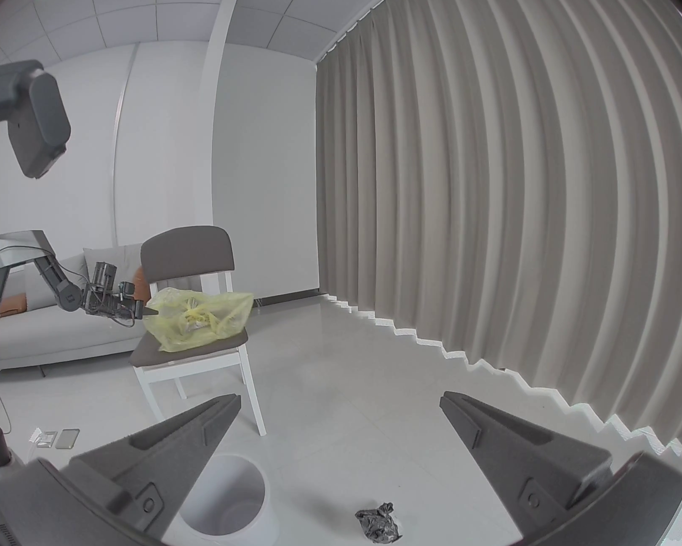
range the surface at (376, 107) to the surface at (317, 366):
1889 millimeters.
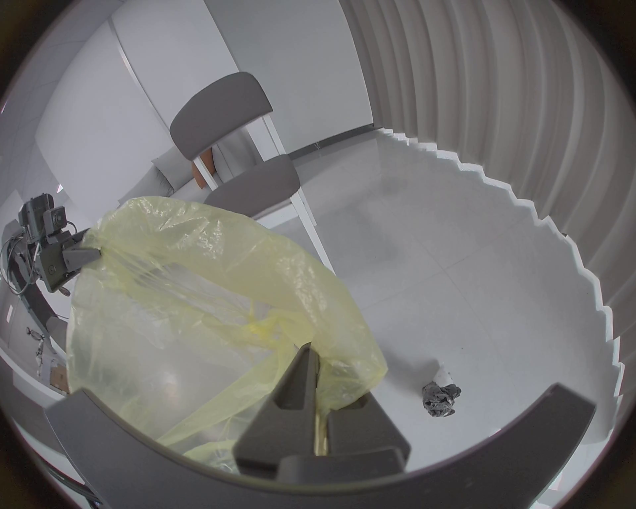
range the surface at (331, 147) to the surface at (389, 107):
734 millimeters.
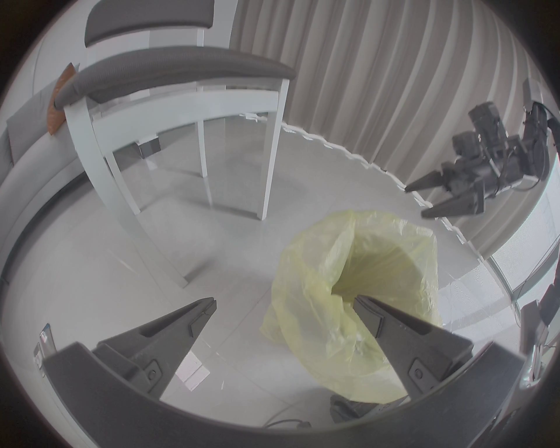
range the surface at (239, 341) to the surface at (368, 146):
1479 millimeters.
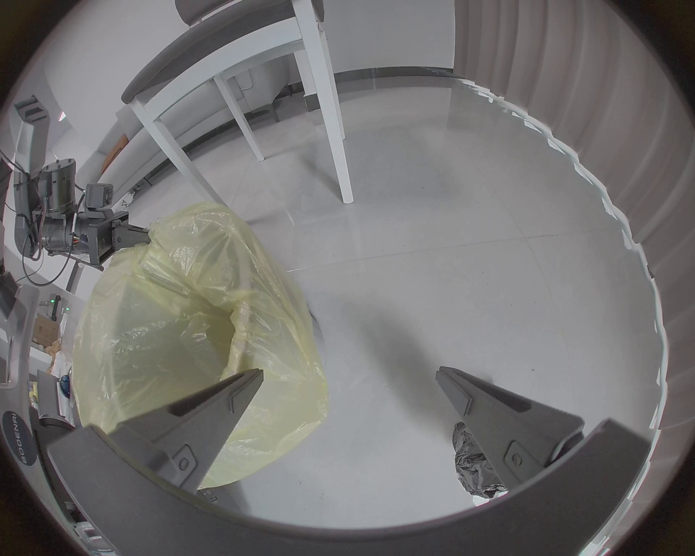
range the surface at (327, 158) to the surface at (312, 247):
364 millimeters.
